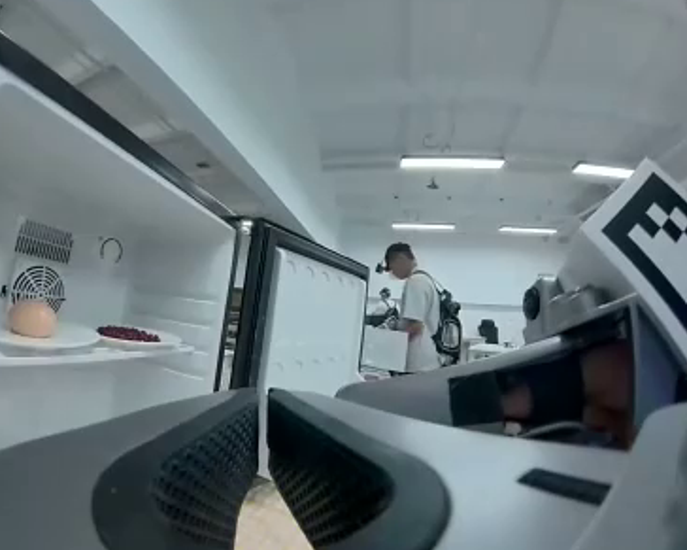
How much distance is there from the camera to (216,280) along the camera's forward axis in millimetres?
412

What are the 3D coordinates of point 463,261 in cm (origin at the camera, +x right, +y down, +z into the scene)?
(269.4, -26.4, 652.8)

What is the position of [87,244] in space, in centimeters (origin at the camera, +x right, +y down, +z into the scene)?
(-39.3, -4.0, 32.6)

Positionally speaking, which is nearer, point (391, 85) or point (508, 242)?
point (391, 85)

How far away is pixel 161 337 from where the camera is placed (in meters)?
0.367

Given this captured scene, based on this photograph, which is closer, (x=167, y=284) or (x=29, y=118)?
(x=29, y=118)

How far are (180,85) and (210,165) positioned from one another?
270.2 cm

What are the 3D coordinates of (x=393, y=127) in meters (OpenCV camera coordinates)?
(0.763, -1.981, 3.715)

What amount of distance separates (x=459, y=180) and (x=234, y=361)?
5264mm

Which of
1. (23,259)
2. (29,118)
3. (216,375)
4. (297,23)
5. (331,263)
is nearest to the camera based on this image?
(29,118)

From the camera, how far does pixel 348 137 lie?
3.913 m

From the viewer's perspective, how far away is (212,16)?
4.270 ft

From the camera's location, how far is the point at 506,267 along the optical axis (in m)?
6.411

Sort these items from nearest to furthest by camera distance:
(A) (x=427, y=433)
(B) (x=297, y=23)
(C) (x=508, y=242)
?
(A) (x=427, y=433) < (B) (x=297, y=23) < (C) (x=508, y=242)

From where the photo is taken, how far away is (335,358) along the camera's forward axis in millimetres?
642

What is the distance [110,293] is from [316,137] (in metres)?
4.104

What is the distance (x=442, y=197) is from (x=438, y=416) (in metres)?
5.873

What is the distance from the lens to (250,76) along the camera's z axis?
190.7 cm

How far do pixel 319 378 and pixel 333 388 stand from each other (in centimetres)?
6.2

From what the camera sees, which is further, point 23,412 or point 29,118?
point 23,412

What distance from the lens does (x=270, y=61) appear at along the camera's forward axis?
221.5 cm

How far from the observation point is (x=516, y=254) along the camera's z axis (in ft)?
21.120

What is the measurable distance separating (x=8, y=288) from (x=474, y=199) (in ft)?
20.367
